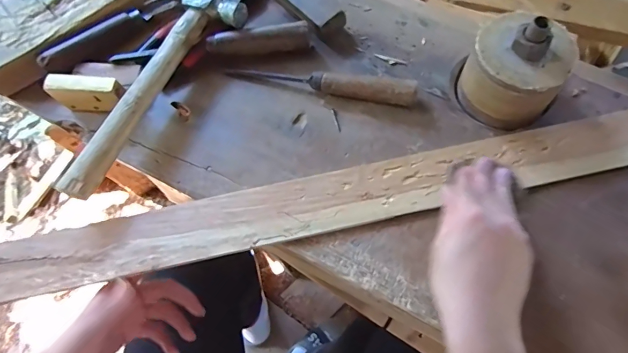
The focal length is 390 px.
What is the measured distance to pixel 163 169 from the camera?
1.449 ft

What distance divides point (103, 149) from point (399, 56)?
1.156 feet

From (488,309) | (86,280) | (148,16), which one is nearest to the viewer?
(488,309)

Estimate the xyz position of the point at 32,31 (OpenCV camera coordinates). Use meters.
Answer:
(-0.340, -0.177, 0.492)

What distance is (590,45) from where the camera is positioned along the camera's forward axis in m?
0.54

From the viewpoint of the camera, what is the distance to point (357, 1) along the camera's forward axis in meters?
0.52

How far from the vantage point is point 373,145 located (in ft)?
1.43

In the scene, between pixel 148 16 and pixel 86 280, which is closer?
pixel 86 280

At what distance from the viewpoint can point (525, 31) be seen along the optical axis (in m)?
0.37

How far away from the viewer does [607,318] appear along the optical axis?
1.116 feet

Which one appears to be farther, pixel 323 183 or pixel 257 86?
pixel 257 86

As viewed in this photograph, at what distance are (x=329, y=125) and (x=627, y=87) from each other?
38.1 centimetres

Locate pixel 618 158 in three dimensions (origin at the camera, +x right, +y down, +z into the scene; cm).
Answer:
(32.7, -2.0, 39.9)

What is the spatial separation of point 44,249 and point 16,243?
3.4cm

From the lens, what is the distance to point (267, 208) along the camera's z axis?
40.9 centimetres

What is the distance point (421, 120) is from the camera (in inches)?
17.31

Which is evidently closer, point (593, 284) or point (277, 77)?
point (593, 284)

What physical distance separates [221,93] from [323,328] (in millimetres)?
728

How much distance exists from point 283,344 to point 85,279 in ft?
2.37

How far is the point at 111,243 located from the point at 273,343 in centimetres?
72.5

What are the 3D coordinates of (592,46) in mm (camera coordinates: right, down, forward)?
(405, -188, 539)

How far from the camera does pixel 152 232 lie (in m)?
0.41

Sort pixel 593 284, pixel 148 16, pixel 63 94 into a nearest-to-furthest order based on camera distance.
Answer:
1. pixel 593 284
2. pixel 63 94
3. pixel 148 16
